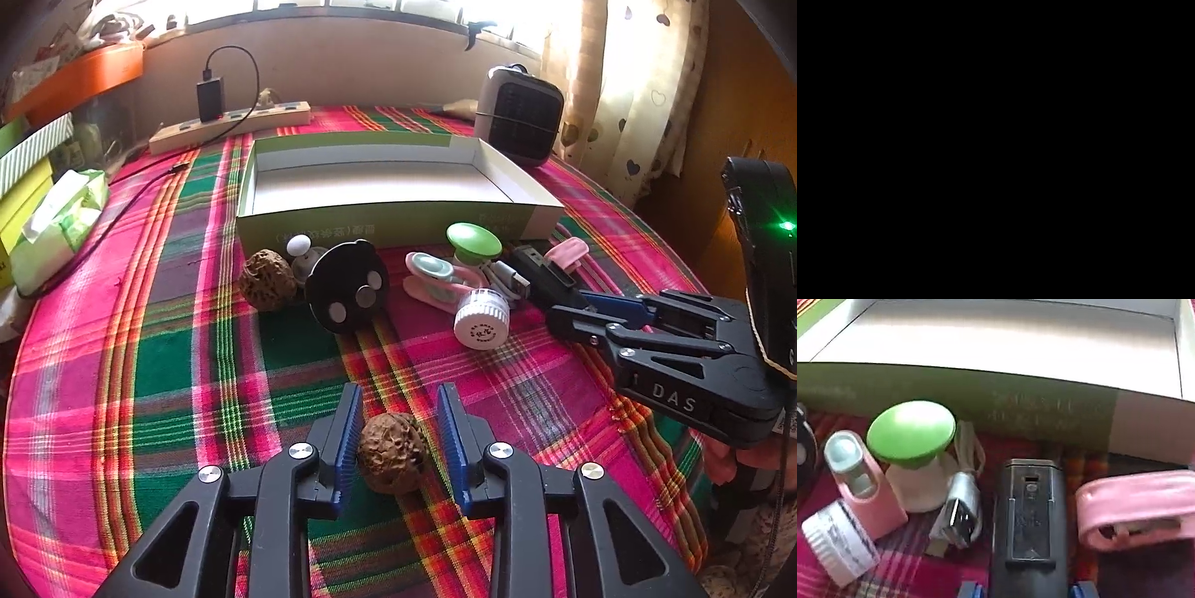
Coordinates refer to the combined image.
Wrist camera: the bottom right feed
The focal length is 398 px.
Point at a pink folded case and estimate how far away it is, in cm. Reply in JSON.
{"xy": [1145, 510], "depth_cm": 12.3}
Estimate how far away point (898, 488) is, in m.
0.142
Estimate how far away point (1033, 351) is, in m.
0.219
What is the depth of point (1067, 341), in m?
0.226
